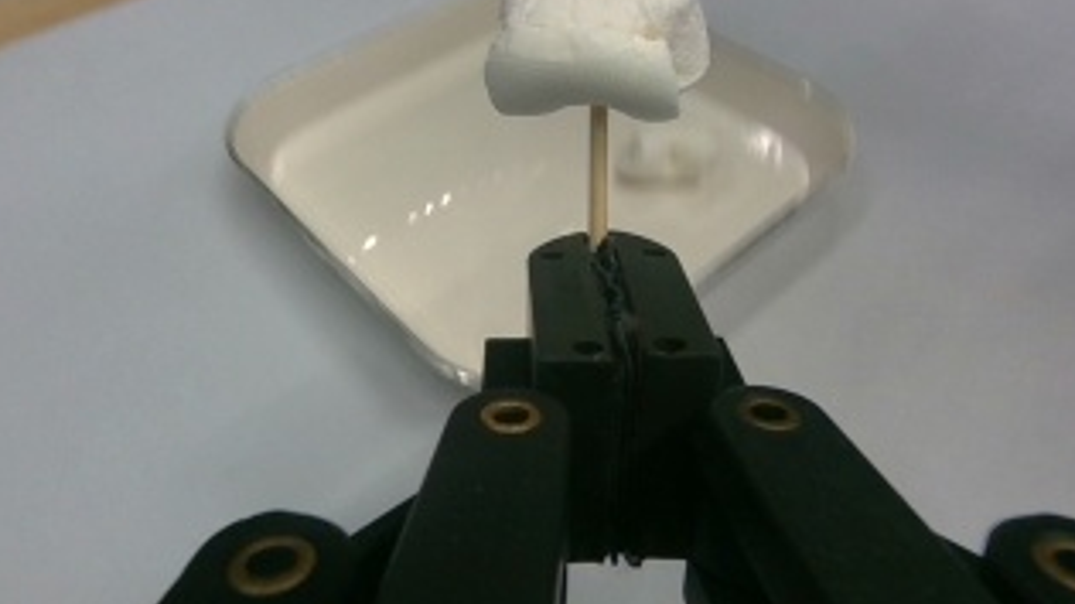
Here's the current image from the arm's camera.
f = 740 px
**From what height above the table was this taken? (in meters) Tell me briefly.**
It's 0.159 metres up.

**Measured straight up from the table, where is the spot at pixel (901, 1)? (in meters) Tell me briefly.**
Its height is 0.000 metres.

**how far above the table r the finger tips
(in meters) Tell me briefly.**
The tips are 0.068 metres up.

